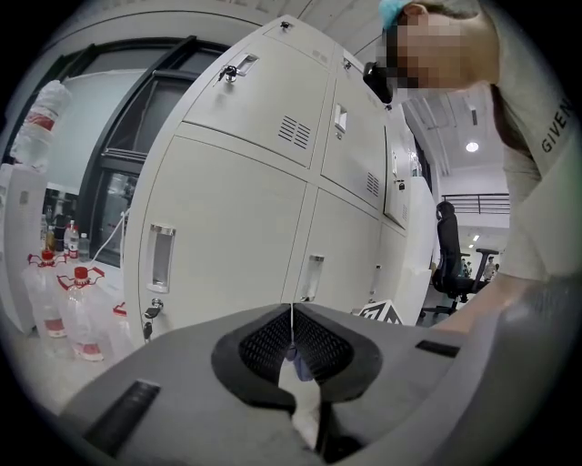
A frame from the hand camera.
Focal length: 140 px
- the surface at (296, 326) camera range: 9.9 centimeters
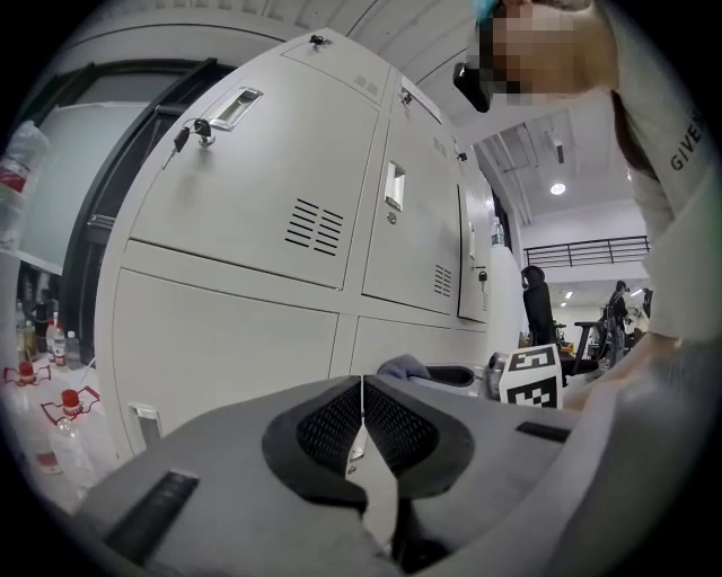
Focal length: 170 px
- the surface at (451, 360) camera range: 37.7 centimeters
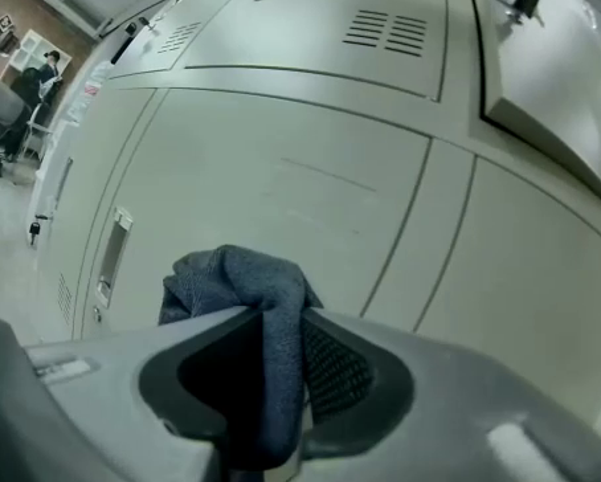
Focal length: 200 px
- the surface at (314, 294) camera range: 11.2 centimeters
